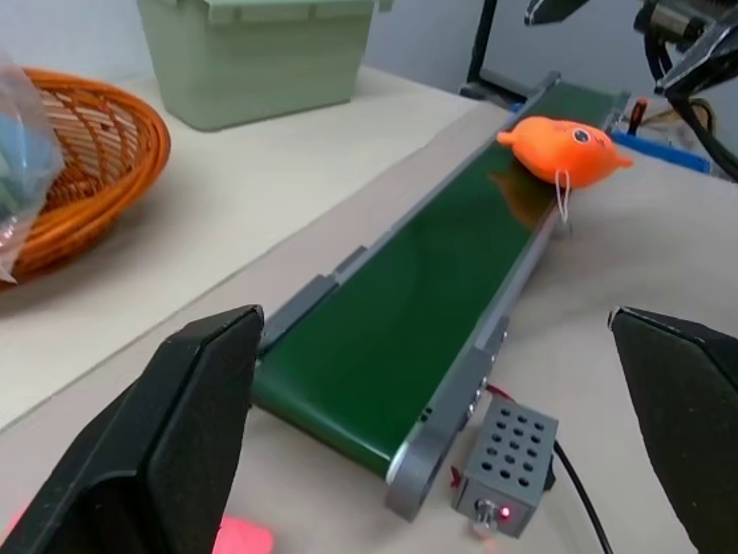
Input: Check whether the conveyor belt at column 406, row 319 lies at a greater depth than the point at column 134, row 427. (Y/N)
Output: Y.
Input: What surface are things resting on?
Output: They are resting on a pale, off-white tabletop.
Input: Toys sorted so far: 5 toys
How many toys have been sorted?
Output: 5 toys
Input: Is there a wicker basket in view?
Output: Yes, on the left.
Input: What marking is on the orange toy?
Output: A cartoon-like eye.
